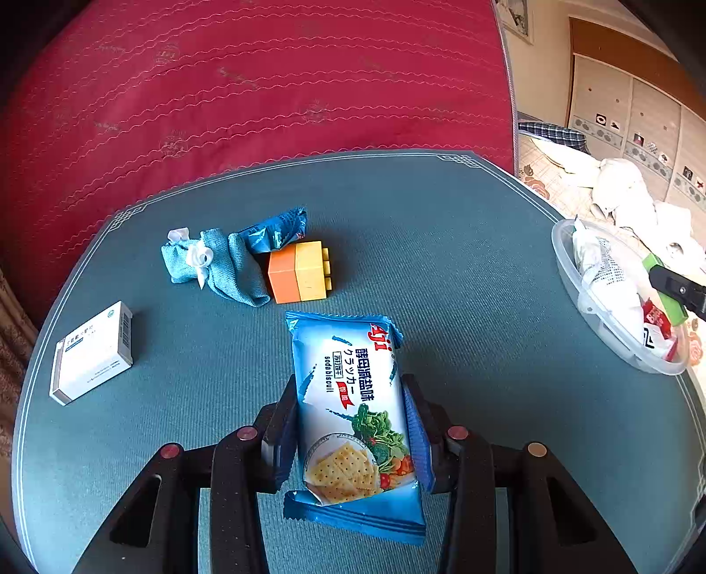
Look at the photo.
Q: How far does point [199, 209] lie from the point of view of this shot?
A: 0.319 meters
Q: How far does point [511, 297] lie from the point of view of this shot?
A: 0.203 meters
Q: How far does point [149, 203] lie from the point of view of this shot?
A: 0.363 meters
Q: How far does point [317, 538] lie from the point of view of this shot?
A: 0.099 meters
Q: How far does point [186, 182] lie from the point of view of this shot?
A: 0.458 meters
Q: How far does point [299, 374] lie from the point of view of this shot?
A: 0.107 meters
